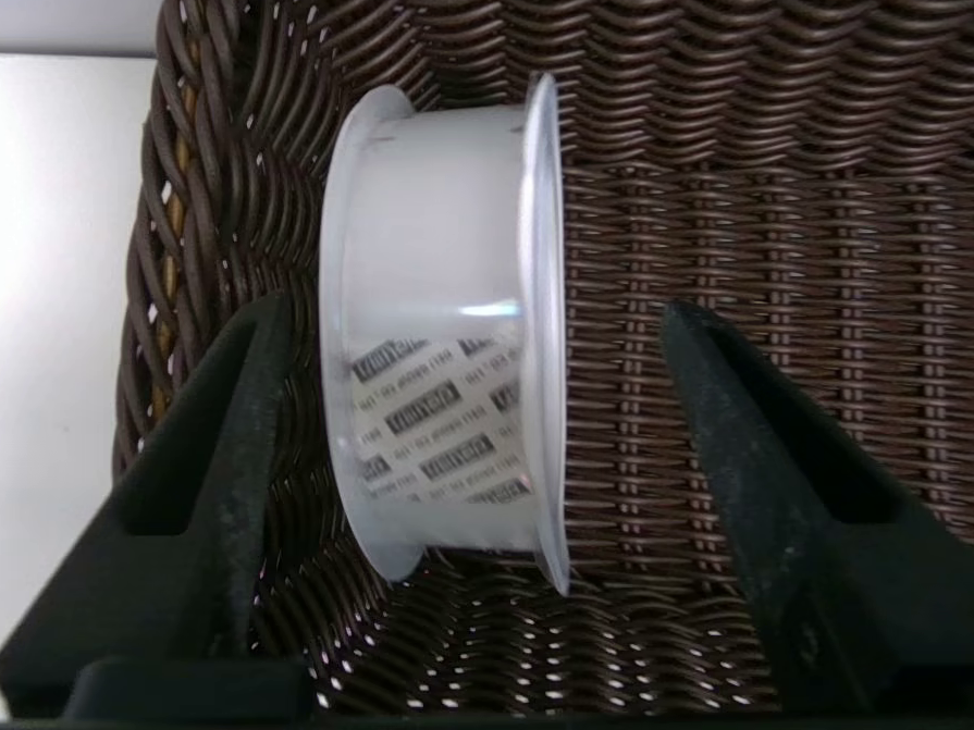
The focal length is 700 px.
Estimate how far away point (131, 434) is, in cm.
12.7
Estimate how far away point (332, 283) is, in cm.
11.6
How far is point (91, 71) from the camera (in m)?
0.262
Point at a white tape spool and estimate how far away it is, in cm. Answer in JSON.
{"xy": [441, 326], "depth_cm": 11.5}
